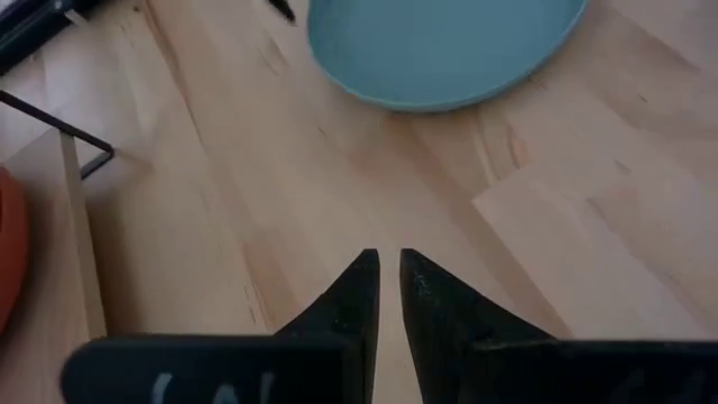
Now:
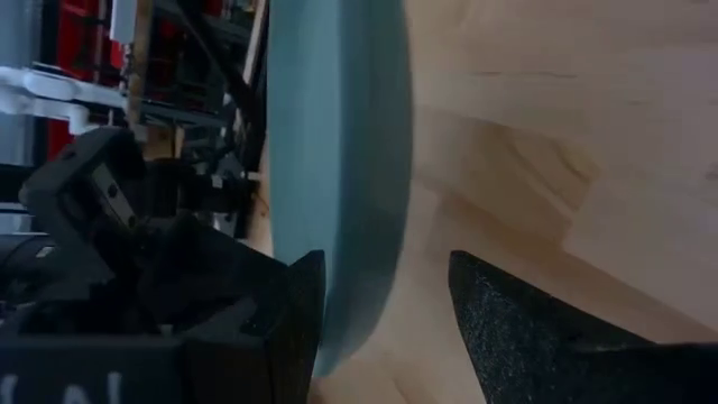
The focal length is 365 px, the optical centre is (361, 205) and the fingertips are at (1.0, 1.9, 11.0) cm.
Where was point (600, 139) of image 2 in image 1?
[543, 142]
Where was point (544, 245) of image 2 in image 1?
[460, 194]
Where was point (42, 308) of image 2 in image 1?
out of view
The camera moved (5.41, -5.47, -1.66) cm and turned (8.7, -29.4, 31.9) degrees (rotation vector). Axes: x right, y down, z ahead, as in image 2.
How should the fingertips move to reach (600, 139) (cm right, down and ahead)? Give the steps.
Same point in image 1: (543, 142)
Lens distortion: small
Without the rotation = (543, 142) rotated by (-8.7, 29.4, -31.9) degrees = (771, -11)
Shift in x = 771 − 600 = 171 px
Pixels from centre = 771 − 361 = 410 px
Depth = (focal length × move right − pixels from centre × move ahead) / shift = (365 × 5.41 − 410 × (-1.66)) / 171 = (1974.65 − (-680.6)) / 171 = 2655.25 / 171 = 15.5 cm
Right of the camera ≈ 10.3 cm
Down from the camera ≈ -2.8 cm
Offset = (right, down, depth) − fingertips = (10.3, -2.8, 15.5) − (1.0, 1.9, 11.0) = (9.3, -4.7, 4.5) cm
Between the fingers? no
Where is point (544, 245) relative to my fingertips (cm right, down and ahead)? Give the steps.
Same point in image 1: (460, 194)
Lens distortion: small
Without the rotation = (460, 194) rotated by (-8.7, 29.4, -31.9) degrees = (692, 123)
Shift in x = 692 − 544 = 148 px
Pixels from centre = 692 − 361 = 331 px
Depth = (focal length × move right − pixels from centre × move ahead) / shift = (365 × 5.41 − 331 × (-1.66)) / 148 = (1974.65 − (-549.46)) / 148 = 2524.11 / 148 = 17.1 cm
Right of the camera = (x − centre x) × depth / focal length = (544 − 361) × 17.1 / 365 = 8.6 cm
Down from the camera = (y − centre y) × depth / focal length = (245 − 205) × 17.1 / 365 = 1.9 cm
Offset = (right, down, depth) − fingertips = (8.6, 1.9, 17.1) − (1.0, 1.9, 11.0) = (7.6, 0.0, 6.1) cm
Between the fingers? no
